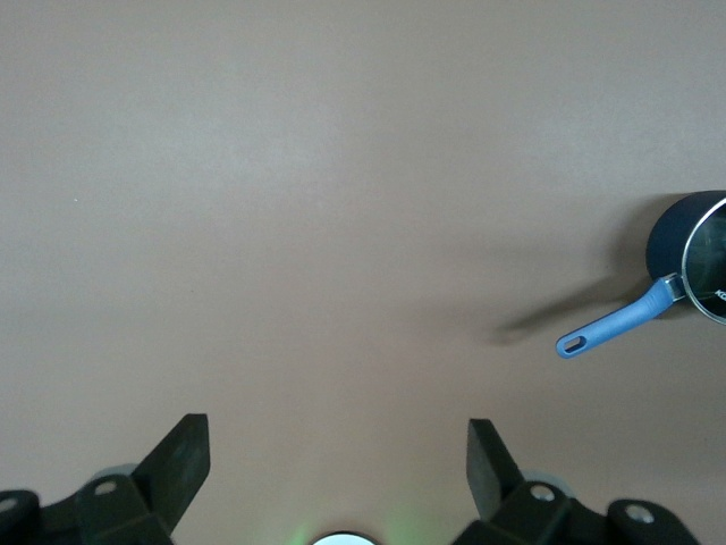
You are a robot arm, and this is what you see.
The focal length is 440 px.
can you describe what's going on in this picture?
a gripper's two black fingers reach in from the bottom over a plain, light greyish-beige surface. off to the right there's a dark blue pan with a lighter blue handle and a glass lid, partly cut off by the edge of the frame. the rest of the surface is mostly bare.
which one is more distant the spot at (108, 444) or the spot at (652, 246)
The farther one is the spot at (108, 444).
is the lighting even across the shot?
not quite, there are soft bright patches on the surface and some shadows.
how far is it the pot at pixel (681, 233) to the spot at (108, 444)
Just about 87.1 centimeters.
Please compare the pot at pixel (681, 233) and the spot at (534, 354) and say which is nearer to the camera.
The pot at pixel (681, 233) sits closer.
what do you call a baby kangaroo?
a joey
